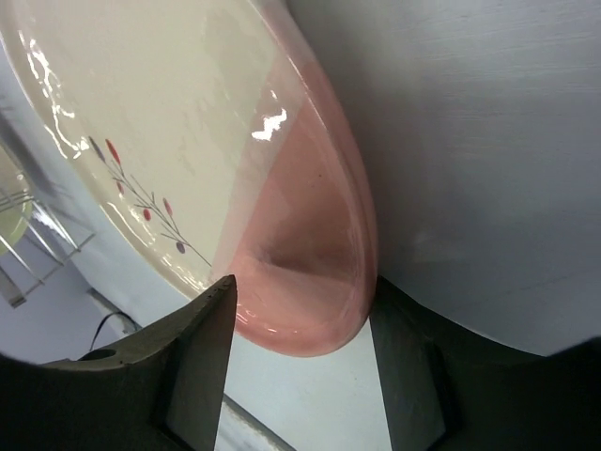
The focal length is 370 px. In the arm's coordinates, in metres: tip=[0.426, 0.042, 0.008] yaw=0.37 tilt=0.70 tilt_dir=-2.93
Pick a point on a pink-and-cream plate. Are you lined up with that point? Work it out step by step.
Pink-and-cream plate: at (192, 115)
Spot straight below the gripper: (303, 283)
Error right in the picture ≈ -0.058 m
Error up in the picture ≈ 0.053 m
Picture right, in the arm's axes = (cos(yaw), sin(yaw)) = (cos(0.37), sin(0.37)) = (0.932, 0.362)
Picture up, in the arm's axes = (-sin(yaw), cos(yaw)) = (-0.362, 0.932)
Move = error right × picture right + error up × picture up = -0.058 × (0.932, 0.362) + 0.053 × (-0.362, 0.932) = (-0.073, 0.028) m
Goal = tip + move = (0.426, 0.042) + (-0.073, 0.028) = (0.353, 0.070) m
Length of the move = √((-0.073)² + 0.028²) = 0.078 m
Lined up (within 0.02 m)? 0.078 ≥ 0.02, so no
